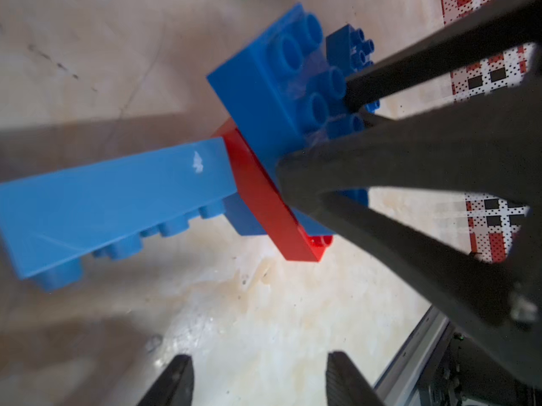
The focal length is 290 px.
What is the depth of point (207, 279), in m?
0.128
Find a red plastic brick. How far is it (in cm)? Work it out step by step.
Location: (301, 248)
Endpoints: (228, 153), (319, 260)
Size in the image = sqrt((319 - 228)^2 + (260 - 153)^2) = 140 px
Physical size ≈ 5.4 cm
Depth = focal length * physical size / size in the image = 290 * 5.4 / 140 = 11.2 cm
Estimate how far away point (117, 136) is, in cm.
10.5
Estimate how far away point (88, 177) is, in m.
0.069
